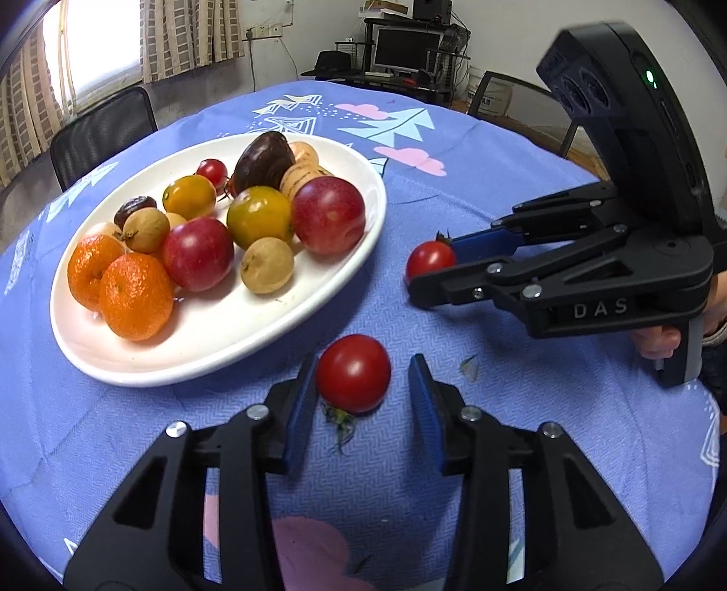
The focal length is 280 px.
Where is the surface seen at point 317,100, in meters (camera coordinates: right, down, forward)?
(-0.077, -0.316, 0.390)

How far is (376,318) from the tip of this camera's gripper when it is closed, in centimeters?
2.4

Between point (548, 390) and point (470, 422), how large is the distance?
8.4 cm

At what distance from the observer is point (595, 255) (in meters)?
0.08

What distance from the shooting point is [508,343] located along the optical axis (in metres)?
0.13

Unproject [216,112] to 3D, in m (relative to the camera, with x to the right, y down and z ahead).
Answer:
(-0.270, -0.322, 0.386)

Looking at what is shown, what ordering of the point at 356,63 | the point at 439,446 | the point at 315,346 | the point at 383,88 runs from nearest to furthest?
the point at 439,446
the point at 315,346
the point at 383,88
the point at 356,63

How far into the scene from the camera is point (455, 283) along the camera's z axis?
0.393 feet

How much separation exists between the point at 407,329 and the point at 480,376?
0.04 meters

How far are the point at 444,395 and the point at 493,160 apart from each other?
0.30m

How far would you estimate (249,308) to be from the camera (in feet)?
0.43

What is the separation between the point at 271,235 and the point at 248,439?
103 millimetres

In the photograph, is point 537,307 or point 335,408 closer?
point 537,307

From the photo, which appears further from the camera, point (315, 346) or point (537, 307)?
point (315, 346)

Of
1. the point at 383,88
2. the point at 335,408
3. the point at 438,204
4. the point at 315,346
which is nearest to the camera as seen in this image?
the point at 335,408

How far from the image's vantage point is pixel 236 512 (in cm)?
3.9

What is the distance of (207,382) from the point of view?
10.9 cm

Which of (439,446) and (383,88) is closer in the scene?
(439,446)

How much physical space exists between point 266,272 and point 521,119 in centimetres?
165.9

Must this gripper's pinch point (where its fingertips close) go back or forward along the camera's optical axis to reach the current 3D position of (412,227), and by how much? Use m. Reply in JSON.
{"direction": "forward", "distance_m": 0.060}

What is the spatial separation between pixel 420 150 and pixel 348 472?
0.30 metres

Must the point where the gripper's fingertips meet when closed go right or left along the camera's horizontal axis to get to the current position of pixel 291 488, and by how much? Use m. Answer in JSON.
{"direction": "left", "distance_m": 0.028}

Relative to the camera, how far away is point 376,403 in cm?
10.3

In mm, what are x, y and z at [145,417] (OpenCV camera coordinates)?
(-105, 62, 93)

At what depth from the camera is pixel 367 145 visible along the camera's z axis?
284mm

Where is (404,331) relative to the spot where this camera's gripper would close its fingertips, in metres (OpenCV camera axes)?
(0.021, -0.013, 0.006)

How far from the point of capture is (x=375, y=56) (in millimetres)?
1270
